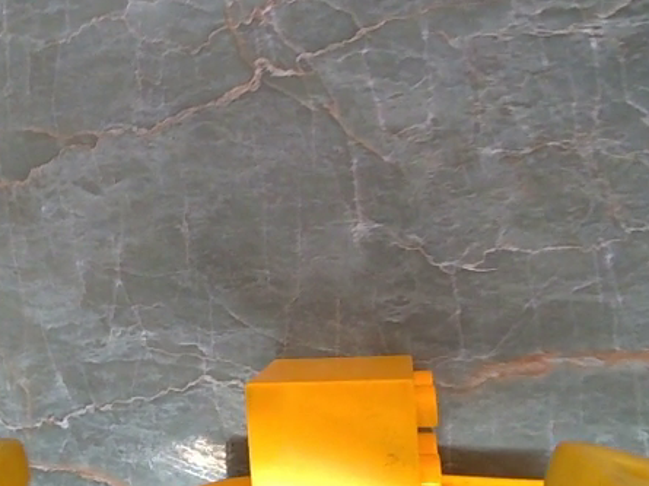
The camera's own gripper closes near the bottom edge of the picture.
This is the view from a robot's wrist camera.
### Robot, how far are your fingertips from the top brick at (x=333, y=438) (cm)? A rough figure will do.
4 cm

